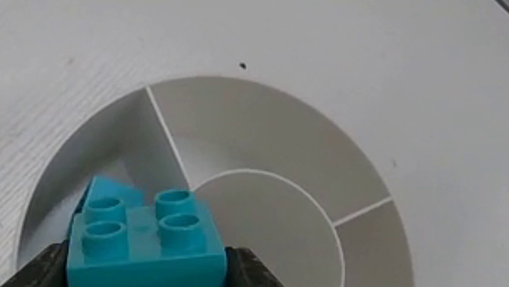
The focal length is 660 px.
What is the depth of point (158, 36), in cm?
34.7
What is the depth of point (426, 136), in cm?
37.5
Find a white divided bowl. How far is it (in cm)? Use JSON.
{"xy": [293, 195], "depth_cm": 21.6}
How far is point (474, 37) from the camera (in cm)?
40.1
